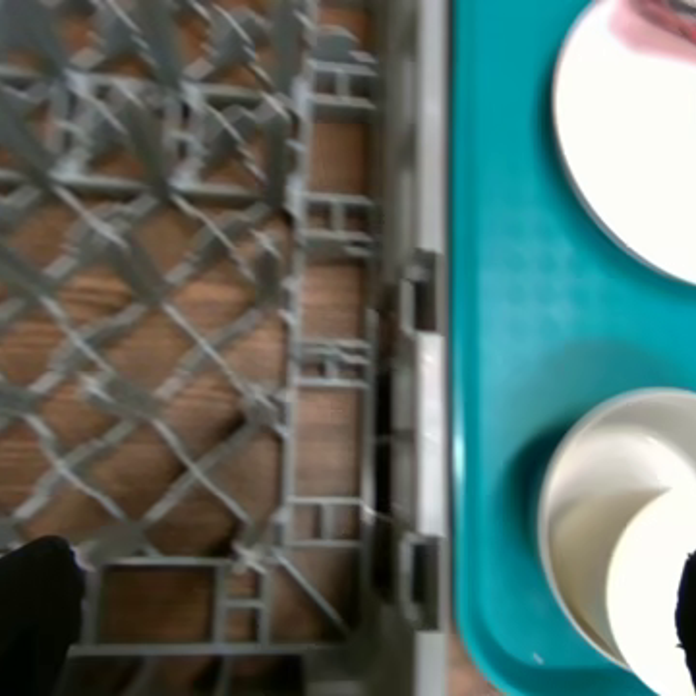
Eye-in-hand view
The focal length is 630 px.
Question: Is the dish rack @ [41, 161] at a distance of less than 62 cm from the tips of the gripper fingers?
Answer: yes

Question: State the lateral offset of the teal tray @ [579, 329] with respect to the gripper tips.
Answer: 10.3 cm right

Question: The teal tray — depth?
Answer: 32.7 cm

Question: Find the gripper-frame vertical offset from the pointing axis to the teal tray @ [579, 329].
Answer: 6.2 cm down

